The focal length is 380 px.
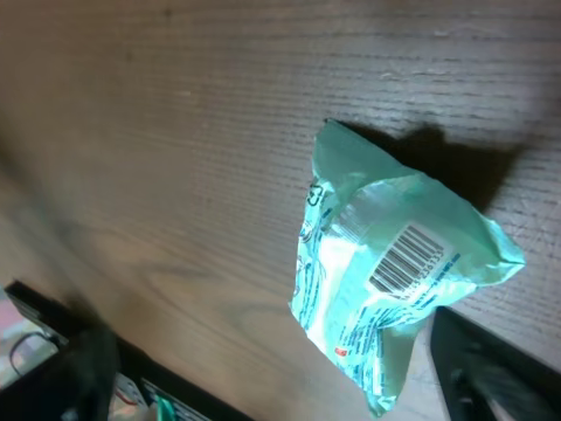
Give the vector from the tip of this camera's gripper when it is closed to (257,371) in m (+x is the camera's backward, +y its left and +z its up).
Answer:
(-0.214, 0.014, -0.097)

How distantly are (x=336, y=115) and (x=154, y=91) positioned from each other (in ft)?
0.323

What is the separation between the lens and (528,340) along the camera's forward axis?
16.3 centimetres

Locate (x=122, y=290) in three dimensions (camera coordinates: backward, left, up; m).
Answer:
(-0.362, 0.155, -0.078)

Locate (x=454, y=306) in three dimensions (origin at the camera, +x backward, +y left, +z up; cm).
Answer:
(-17.3, -7.7, -4.3)

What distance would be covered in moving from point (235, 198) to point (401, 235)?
10.6 cm

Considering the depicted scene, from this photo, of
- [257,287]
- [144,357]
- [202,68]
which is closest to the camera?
[202,68]

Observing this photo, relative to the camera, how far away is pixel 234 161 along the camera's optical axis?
0.191m

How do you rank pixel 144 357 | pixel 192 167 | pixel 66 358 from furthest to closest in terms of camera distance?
pixel 144 357 → pixel 192 167 → pixel 66 358

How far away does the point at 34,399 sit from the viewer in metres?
0.060

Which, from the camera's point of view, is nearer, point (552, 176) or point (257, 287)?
point (552, 176)

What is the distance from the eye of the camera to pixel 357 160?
140mm

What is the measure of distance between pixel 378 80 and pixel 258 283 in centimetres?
14.7

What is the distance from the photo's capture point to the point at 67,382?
67mm

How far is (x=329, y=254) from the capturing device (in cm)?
13.8

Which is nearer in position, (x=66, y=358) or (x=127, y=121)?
(x=66, y=358)

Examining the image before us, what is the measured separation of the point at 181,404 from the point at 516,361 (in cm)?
40.7

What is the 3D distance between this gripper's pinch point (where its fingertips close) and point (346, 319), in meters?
0.061

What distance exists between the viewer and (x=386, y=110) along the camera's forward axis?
139 millimetres

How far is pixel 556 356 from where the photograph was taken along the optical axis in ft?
0.527

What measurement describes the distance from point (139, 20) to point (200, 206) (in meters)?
0.103

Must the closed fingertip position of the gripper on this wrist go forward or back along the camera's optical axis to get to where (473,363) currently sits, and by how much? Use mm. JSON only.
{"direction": "back", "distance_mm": 23}

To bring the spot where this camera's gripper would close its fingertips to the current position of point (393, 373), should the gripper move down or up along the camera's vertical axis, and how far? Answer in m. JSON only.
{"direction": "down", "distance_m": 0.035}

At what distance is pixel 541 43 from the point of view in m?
0.107

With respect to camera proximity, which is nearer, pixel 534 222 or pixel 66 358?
pixel 66 358

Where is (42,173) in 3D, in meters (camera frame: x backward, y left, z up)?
(-0.309, 0.201, 0.031)

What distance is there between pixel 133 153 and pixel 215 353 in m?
0.193
